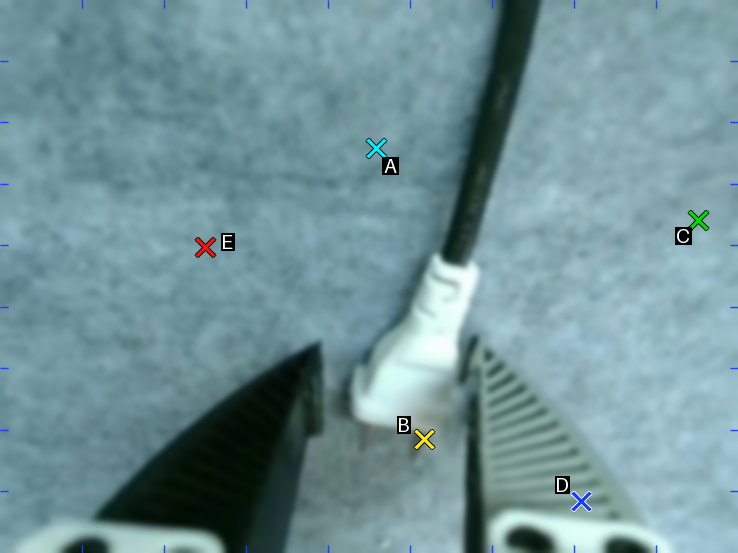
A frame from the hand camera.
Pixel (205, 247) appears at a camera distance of 4.2 inches.
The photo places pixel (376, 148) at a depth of 3.9 inches.
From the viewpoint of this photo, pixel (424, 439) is 5.6 inches away.
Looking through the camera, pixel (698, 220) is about 4.5 inches away.
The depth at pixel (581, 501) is 3.2 inches.
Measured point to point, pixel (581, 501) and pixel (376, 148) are 2.5 inches apart.
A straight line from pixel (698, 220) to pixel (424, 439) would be 3.0 inches long.
